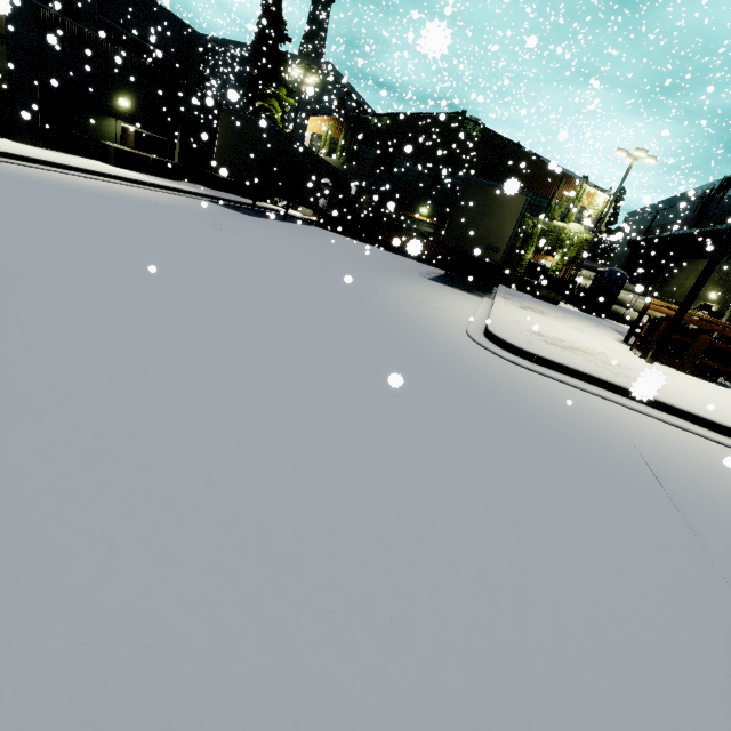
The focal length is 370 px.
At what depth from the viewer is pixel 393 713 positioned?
148 cm

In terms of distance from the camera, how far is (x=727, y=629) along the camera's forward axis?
2.43 metres

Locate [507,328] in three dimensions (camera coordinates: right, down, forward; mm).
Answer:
(3450, -901, 8867)

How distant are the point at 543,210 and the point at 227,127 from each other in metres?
21.8

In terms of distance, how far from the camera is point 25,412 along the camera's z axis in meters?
2.35

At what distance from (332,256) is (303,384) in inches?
417

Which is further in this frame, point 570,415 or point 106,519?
point 570,415

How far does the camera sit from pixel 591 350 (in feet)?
31.5

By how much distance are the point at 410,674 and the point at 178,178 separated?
25.2 meters

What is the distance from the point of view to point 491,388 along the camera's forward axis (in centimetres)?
538

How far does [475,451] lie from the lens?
11.7ft

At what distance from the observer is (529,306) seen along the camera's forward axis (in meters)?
15.1

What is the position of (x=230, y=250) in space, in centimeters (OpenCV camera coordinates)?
(-332, -281, 896)

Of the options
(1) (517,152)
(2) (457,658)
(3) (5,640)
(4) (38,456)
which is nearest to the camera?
(3) (5,640)

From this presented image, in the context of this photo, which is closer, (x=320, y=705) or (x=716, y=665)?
(x=320, y=705)

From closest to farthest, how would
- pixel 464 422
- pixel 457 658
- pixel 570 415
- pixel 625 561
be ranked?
1. pixel 457 658
2. pixel 625 561
3. pixel 464 422
4. pixel 570 415

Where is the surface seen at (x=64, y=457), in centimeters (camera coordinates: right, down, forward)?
(-175, 54, 213)

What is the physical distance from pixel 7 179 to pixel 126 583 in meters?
11.9

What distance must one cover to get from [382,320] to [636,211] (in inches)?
1990

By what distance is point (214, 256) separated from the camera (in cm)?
790

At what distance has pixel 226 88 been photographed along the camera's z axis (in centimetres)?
4859

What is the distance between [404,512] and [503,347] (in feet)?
19.2

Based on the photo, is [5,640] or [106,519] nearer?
[5,640]
